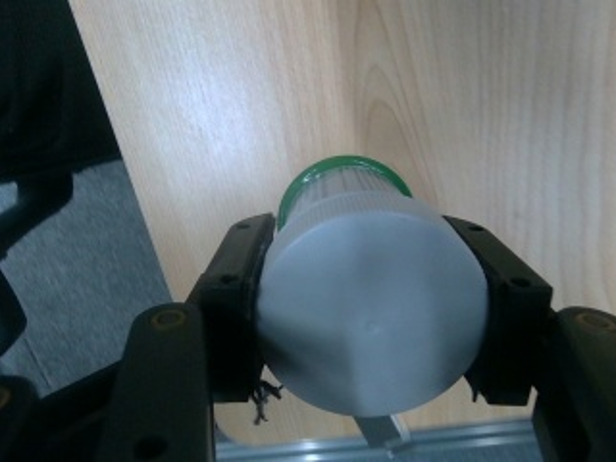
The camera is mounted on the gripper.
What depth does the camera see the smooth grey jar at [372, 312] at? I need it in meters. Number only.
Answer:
0.074
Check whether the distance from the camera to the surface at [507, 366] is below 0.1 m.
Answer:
Yes
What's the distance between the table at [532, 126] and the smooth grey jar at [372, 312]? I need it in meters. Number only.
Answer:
0.162
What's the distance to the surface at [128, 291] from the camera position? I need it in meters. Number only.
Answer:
0.932
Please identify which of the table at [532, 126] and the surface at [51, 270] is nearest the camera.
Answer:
table at [532, 126]
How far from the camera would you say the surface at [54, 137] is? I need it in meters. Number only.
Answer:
0.268
